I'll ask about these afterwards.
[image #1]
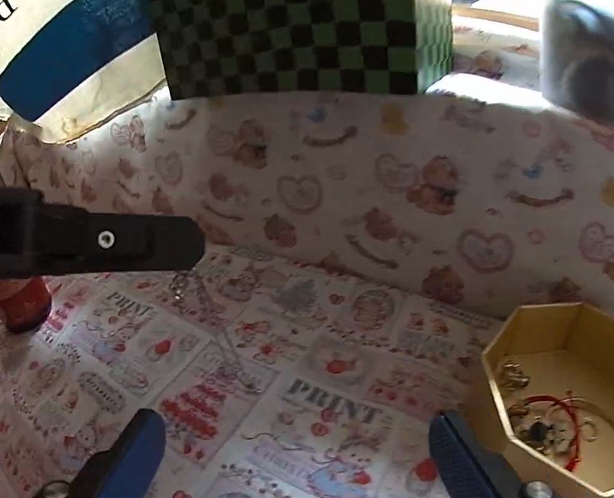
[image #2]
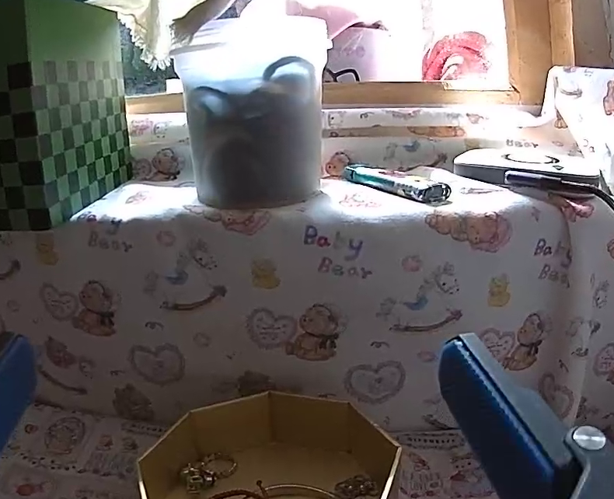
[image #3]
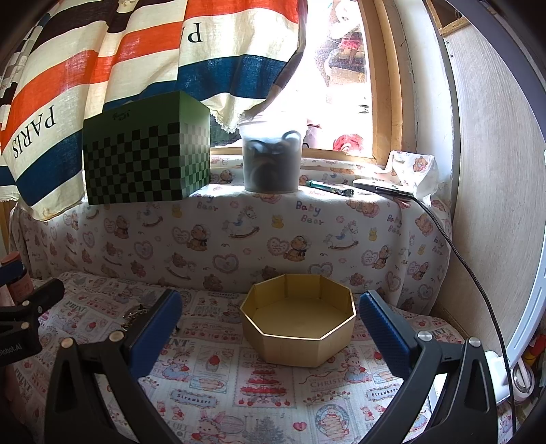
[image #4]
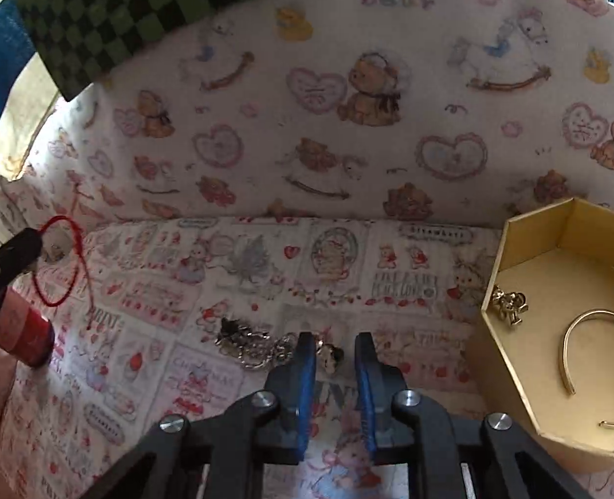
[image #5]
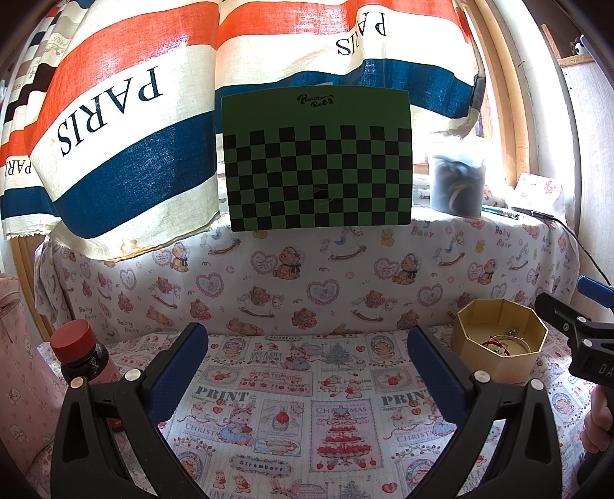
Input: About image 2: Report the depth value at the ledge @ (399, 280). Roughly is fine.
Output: ~25 centimetres.
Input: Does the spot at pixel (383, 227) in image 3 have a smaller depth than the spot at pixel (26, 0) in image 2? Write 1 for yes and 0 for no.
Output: 0
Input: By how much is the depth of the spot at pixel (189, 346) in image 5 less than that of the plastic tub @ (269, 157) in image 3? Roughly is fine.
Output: 16 centimetres.
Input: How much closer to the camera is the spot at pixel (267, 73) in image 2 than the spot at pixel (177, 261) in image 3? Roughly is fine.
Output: 4 centimetres.
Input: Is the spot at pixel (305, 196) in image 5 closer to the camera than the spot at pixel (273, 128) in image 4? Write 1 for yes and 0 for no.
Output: 0
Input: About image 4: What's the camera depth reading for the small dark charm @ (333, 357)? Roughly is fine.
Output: ~13 centimetres.
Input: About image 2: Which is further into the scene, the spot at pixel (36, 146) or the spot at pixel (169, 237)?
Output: The spot at pixel (169, 237).
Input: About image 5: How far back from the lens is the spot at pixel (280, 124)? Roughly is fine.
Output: ~18 centimetres.
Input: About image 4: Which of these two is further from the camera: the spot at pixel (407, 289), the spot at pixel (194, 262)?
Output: The spot at pixel (194, 262).
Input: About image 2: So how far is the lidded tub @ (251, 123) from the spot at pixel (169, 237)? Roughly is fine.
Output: ~8 centimetres.
